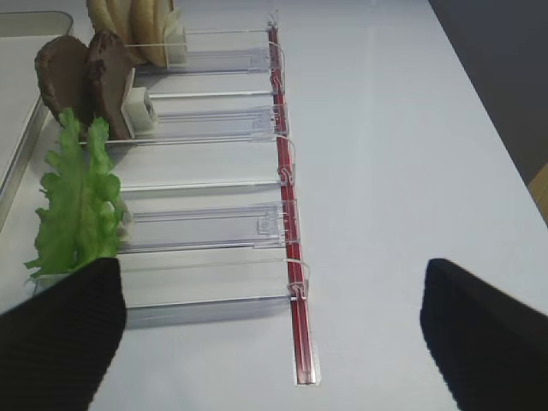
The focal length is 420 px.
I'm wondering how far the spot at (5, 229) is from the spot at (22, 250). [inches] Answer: 1.1
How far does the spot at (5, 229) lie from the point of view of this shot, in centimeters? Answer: 33.3
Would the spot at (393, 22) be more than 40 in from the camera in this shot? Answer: No
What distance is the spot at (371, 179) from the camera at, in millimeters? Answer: 364
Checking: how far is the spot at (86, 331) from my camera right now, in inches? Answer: 3.9
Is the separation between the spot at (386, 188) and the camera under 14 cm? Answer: No
